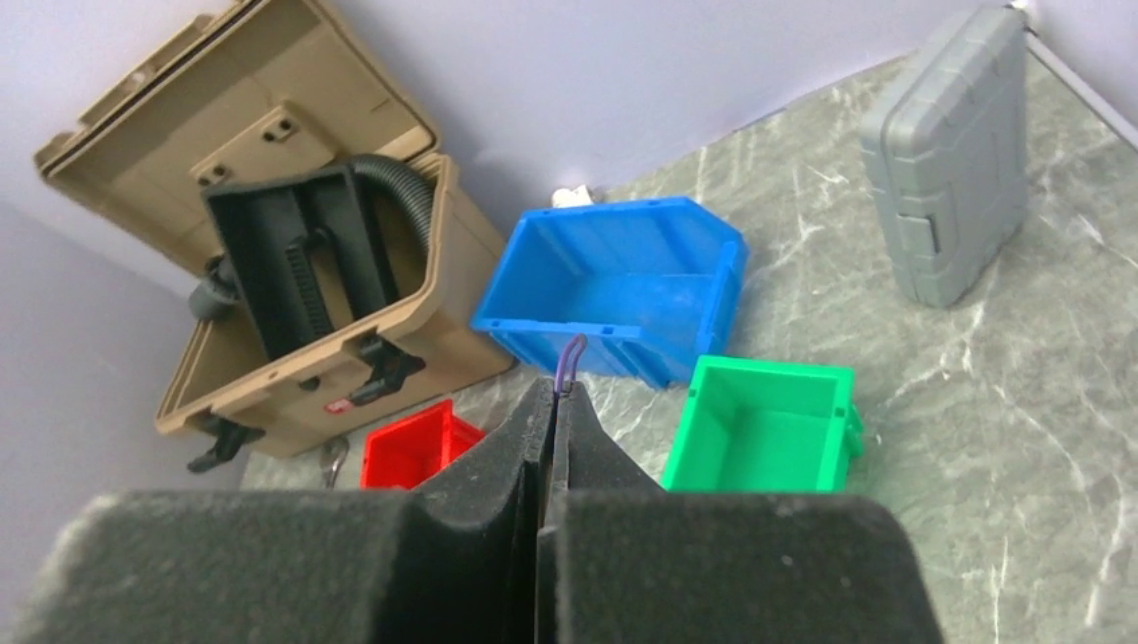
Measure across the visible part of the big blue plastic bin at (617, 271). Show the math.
Actual span ≈ 25.1 cm
Edges: (498, 266), (737, 302)
Span in pixels = sqrt((737 - 498)^2 + (302 - 266)^2) = 242 px
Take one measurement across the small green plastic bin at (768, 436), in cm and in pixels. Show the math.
Actual span ≈ 12.7 cm
Edges: (681, 423), (860, 423)
Span in pixels = 860 - 681 = 179 px
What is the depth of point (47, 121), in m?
0.681
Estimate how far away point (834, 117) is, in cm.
65.3
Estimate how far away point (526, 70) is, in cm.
66.5
